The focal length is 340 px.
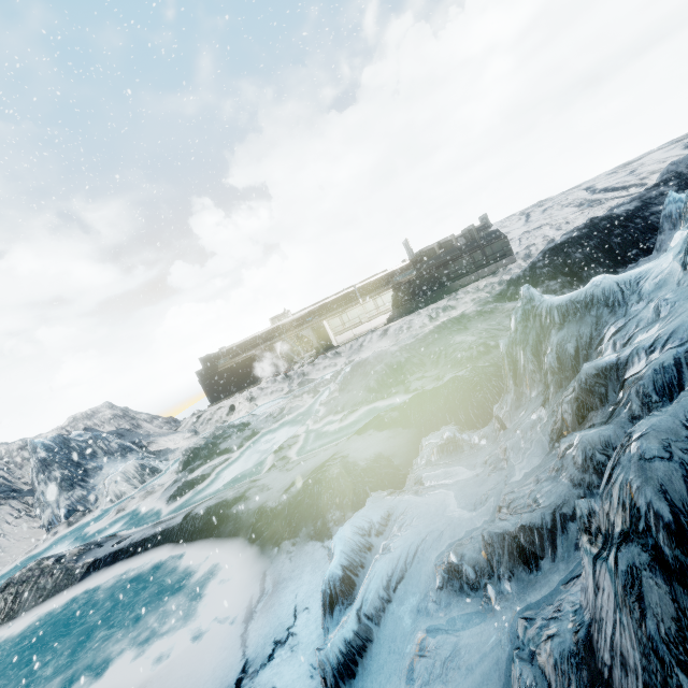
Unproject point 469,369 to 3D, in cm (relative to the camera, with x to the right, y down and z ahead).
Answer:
(371, 75, 1018)

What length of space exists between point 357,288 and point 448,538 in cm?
3133

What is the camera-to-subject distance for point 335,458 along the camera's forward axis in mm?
10008

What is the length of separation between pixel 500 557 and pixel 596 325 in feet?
10.3

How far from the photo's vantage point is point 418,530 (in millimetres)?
5438

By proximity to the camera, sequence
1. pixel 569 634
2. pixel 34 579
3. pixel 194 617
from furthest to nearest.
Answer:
1. pixel 34 579
2. pixel 194 617
3. pixel 569 634

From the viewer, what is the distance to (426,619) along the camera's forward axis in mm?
4266

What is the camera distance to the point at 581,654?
2295 mm

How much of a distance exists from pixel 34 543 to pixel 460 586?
24.1 metres

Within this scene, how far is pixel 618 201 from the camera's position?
36031 millimetres

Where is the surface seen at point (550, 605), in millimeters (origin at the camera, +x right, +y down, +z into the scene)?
(1815, 2296, 3018)

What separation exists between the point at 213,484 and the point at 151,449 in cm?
1394

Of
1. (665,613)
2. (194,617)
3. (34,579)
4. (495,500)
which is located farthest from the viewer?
(34,579)

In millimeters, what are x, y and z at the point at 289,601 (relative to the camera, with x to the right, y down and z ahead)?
(-1000, 4742, 6336)

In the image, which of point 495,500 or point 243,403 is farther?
point 243,403

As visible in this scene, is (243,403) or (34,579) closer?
(34,579)

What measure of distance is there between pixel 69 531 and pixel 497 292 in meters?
27.8

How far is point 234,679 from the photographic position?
5305 mm

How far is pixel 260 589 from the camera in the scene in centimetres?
709

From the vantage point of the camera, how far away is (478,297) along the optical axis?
89.4ft

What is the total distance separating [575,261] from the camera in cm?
1844

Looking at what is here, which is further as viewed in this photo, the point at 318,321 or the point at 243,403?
the point at 318,321

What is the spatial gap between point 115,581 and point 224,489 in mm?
4224
